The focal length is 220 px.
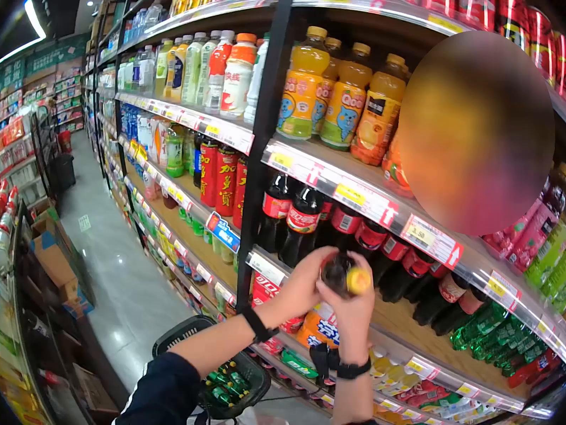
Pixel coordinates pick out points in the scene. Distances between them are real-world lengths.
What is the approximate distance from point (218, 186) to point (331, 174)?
1.119ft

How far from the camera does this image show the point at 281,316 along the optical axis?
1.014 ft

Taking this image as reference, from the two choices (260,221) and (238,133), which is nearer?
(238,133)

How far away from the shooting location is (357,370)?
0.26m

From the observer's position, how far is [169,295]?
1428mm

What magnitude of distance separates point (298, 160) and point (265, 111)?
9.9cm

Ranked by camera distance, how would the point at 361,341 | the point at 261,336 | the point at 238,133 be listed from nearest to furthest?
1. the point at 361,341
2. the point at 261,336
3. the point at 238,133

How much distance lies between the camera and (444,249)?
0.796 feet

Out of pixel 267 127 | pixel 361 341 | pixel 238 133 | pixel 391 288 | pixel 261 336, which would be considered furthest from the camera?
pixel 391 288

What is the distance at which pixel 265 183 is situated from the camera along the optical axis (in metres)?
0.42

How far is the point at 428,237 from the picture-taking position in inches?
10.00

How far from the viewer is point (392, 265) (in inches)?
16.85

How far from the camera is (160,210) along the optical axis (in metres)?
1.05

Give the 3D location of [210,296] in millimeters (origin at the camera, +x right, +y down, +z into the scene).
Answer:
(-359, 411, 978)

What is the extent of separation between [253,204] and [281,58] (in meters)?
0.28

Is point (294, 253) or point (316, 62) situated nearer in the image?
point (316, 62)

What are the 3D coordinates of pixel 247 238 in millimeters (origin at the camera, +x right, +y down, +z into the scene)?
(-84, 60, 504)

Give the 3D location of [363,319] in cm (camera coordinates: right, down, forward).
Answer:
(11.9, 15.8, 27.9)

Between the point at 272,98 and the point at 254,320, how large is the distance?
0.35m

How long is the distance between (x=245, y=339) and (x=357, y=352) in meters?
0.17

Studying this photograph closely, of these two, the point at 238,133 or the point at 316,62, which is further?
the point at 238,133

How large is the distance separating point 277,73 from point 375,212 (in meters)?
0.26

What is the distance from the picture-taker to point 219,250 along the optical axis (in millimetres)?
836
